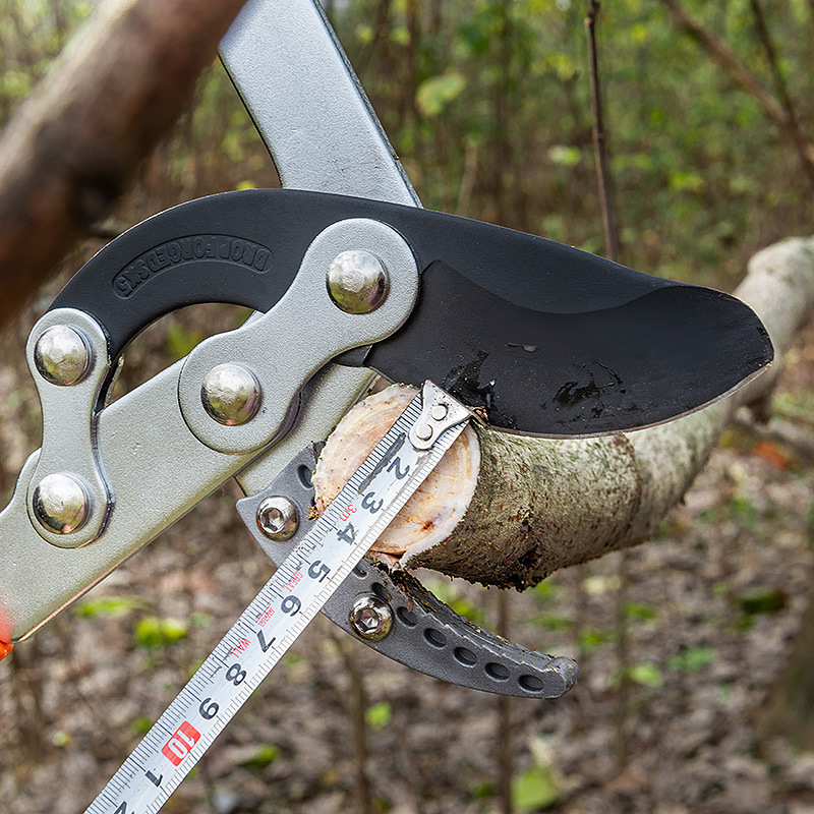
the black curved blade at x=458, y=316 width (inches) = 1.5
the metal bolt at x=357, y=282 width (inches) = 0.6
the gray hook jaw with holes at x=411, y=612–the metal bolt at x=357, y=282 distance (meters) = 0.078
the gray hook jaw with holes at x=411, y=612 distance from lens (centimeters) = 30.0
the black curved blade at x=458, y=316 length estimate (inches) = 5.9
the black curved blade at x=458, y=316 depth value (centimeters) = 29.3
